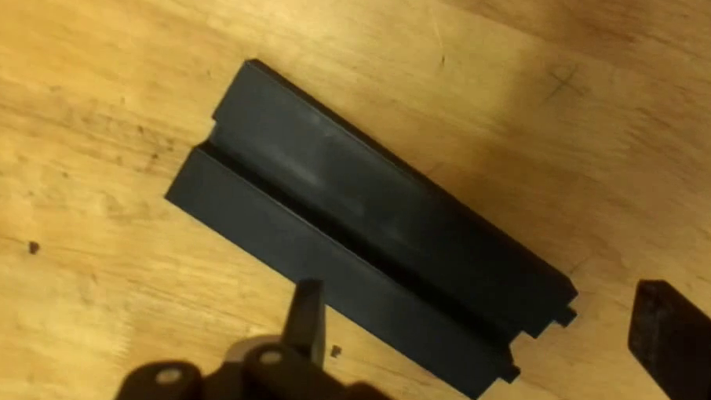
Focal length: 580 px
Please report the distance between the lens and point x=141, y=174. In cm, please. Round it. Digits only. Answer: 23
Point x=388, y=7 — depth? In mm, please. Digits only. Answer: 206
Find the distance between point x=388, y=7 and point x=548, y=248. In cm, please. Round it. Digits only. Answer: 11
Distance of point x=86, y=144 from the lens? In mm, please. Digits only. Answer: 233
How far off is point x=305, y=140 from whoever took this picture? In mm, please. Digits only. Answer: 214
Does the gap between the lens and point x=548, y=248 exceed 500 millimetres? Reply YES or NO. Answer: NO.
